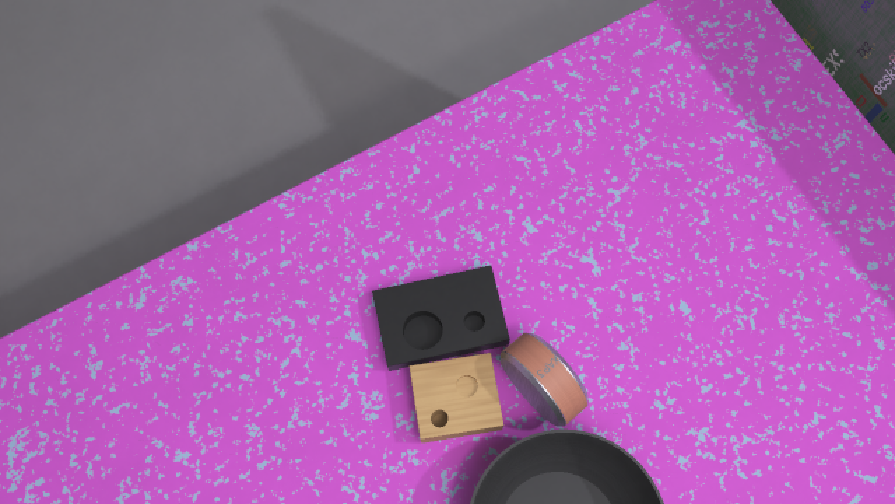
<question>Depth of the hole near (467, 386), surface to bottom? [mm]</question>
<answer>About 5 millimeters</answer>
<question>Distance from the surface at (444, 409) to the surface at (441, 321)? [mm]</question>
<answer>About 84 millimeters</answer>
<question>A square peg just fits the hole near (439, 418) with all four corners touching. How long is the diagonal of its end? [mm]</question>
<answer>About 16 millimeters</answer>
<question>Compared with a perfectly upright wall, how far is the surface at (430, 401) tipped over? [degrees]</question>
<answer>About 90°</answer>
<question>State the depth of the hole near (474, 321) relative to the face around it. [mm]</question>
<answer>About 17 millimeters</answer>
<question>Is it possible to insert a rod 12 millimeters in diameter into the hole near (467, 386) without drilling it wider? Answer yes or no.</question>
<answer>Yes</answer>
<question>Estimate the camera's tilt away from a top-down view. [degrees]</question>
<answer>About 19°</answer>
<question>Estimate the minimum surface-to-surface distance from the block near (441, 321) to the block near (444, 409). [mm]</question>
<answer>About 6 millimeters</answer>
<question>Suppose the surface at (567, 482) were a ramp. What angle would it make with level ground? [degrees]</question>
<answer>About 0°</answer>
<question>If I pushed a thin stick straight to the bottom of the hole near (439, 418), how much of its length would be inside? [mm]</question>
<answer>About 30 millimeters</answer>
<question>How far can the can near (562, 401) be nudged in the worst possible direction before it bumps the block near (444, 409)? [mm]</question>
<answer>About 7 millimeters</answer>
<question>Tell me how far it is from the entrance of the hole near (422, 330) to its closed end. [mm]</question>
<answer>About 19 millimeters</answer>
